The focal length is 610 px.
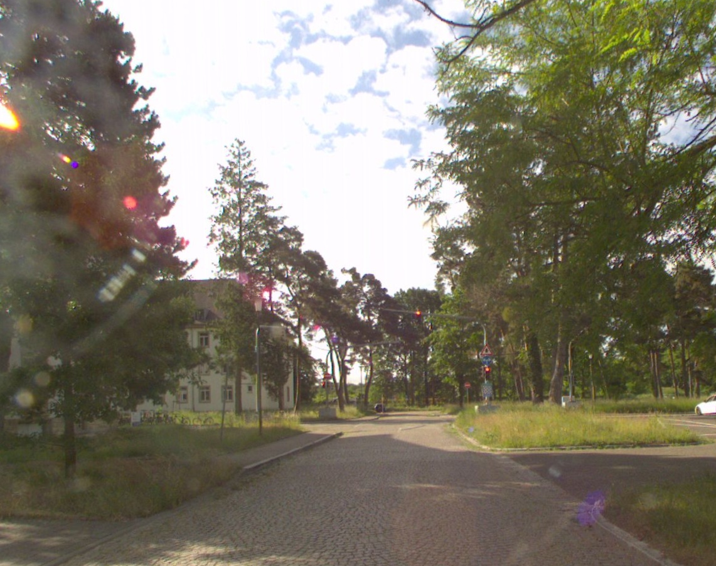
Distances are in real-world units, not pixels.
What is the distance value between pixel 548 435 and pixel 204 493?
462 inches

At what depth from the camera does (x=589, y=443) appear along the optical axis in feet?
57.3

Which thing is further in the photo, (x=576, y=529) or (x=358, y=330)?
(x=358, y=330)

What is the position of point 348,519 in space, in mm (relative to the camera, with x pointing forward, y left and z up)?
(7467, 102, -2991)

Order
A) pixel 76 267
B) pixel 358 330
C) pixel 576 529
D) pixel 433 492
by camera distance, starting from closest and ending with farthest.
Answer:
pixel 576 529 → pixel 433 492 → pixel 76 267 → pixel 358 330

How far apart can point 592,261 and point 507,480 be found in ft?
17.0

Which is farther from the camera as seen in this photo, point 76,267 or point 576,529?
point 76,267

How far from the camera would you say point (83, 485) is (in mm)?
11018

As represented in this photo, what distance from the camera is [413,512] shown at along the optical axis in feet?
25.5

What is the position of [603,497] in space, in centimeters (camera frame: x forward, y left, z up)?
(767, -338, -286)

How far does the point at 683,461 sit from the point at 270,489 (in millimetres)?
8861

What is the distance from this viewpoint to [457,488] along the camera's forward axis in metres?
9.97

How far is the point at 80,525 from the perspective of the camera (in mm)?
8451

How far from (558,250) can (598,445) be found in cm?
1025

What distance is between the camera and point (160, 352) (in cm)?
1200

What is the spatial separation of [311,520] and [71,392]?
22.2 ft

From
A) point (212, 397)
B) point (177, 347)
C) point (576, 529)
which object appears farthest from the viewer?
point (212, 397)

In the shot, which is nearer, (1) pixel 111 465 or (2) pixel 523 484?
(2) pixel 523 484

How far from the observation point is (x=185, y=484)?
414 inches

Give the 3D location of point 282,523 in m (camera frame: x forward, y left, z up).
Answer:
(7.59, 0.96, -3.06)

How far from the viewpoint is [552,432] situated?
60.9 ft

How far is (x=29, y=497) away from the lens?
9687mm

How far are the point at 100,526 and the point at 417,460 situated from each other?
811 cm
